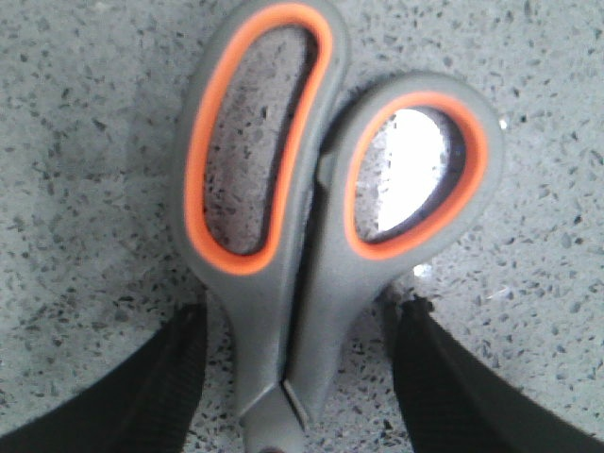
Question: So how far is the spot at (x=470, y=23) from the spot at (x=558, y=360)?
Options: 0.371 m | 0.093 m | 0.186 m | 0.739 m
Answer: 0.093 m

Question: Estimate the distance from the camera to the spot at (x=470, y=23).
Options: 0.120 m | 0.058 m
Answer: 0.120 m

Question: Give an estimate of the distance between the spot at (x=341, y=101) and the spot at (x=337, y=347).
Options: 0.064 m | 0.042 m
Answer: 0.064 m

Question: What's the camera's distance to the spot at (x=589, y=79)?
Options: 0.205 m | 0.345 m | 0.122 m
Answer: 0.122 m

